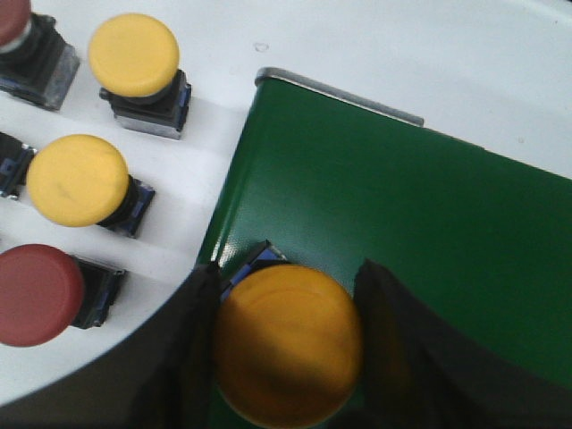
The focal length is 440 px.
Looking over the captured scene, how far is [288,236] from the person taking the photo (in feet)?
0.620

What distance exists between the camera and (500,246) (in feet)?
0.659

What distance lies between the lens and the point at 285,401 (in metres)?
0.104

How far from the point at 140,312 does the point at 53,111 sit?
0.125 metres

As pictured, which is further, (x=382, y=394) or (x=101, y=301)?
(x=101, y=301)

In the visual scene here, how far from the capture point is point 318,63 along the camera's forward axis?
0.922 ft

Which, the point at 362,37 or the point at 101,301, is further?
the point at 362,37

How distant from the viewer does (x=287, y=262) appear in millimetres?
159

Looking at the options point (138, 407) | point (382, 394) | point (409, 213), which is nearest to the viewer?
point (138, 407)

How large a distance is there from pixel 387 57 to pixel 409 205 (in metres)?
0.130

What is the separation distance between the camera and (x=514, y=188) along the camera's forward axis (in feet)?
0.678

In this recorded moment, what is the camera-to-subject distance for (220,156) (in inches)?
10.32

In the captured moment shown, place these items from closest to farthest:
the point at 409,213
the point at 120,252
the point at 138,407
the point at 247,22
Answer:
the point at 138,407
the point at 409,213
the point at 120,252
the point at 247,22

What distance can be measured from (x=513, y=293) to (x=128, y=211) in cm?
18.4

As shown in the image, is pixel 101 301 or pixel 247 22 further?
pixel 247 22

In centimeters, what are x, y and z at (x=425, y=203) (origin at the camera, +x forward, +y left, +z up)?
(20.0, -6.3, -0.4)

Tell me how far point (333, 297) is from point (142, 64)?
0.134 meters

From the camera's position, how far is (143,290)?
24.3 centimetres

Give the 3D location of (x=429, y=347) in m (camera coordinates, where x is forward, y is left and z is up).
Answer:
(0.079, -0.025, -0.027)

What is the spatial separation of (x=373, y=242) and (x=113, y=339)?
0.149 meters

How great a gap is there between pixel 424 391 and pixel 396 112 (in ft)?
0.489

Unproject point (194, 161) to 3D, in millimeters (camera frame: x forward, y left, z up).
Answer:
(260, 55, 20)

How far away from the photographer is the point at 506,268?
200 millimetres
